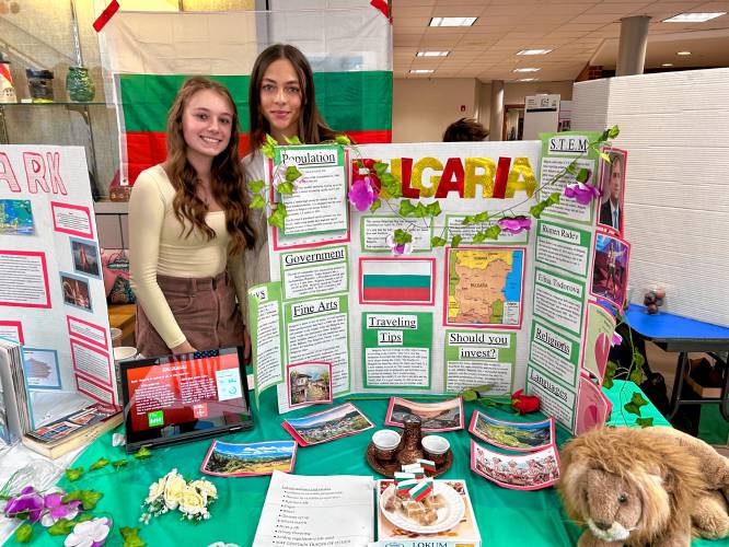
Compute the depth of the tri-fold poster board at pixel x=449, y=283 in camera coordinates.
Close to 177.1 centimeters.
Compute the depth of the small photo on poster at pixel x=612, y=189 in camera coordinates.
Close to 150.4 centimeters.
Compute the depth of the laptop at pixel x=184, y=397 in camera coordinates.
Close to 164.7 centimeters.
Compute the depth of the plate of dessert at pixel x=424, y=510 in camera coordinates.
Close to 134.4 centimeters.
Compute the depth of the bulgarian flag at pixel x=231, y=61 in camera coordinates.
Close to 345.0 centimeters.
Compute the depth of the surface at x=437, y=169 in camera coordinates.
Close to 171.5 centimeters.
